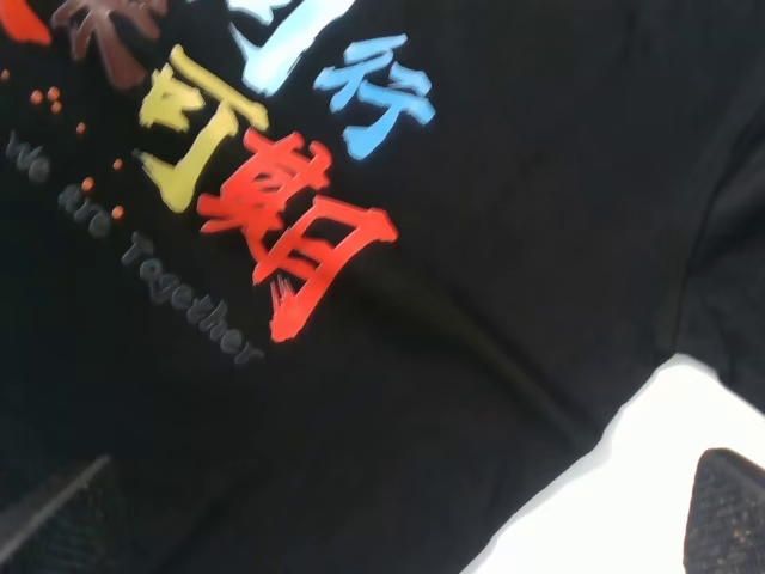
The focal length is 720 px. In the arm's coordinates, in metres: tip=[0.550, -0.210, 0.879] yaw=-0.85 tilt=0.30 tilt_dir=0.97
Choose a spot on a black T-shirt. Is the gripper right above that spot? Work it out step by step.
Black T-shirt: at (352, 262)
Where the gripper would land: (423, 333)
Offset right in the picture ~ -0.026 m
Offset up in the picture ~ 0.027 m
Picture right, in the arm's axes = (cos(yaw), sin(yaw)) = (cos(-0.85), sin(-0.85)) = (0.660, -0.751)
Picture up, in the arm's axes = (-sin(yaw), cos(yaw)) = (0.751, 0.660)
Move = offset right * picture right + offset up * picture up = -0.026 * (0.660, -0.751) + 0.027 * (0.751, 0.660) = (0.003, 0.037) m
Goal = tip + move = (0.550, -0.210) + (0.003, 0.037) = (0.553, -0.173) m
Length of the move = sqrt(0.003**2 + 0.037**2) = 0.037 m
Lined up (within 0.02 m)? 0.037 >= 0.02, so no
